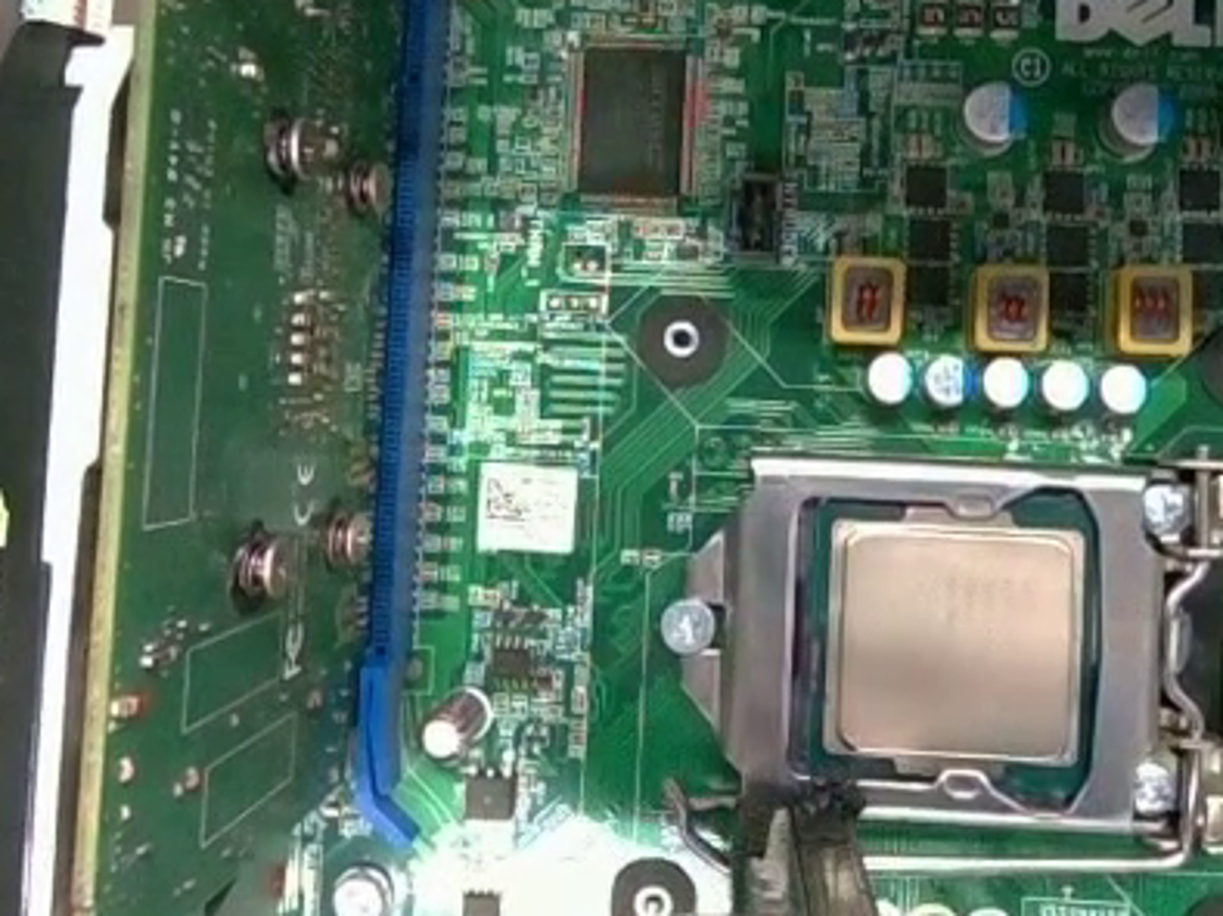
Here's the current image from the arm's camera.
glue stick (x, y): No glue stick in view
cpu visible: Yep
